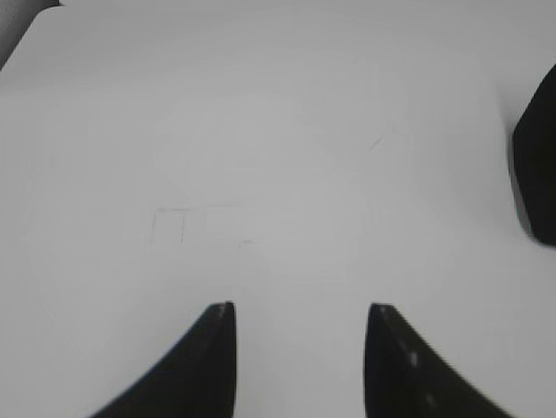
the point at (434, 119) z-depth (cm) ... 42.5
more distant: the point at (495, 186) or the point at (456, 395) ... point at (495, 186)
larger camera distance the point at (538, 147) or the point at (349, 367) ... point at (538, 147)
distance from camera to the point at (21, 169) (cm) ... 38.5
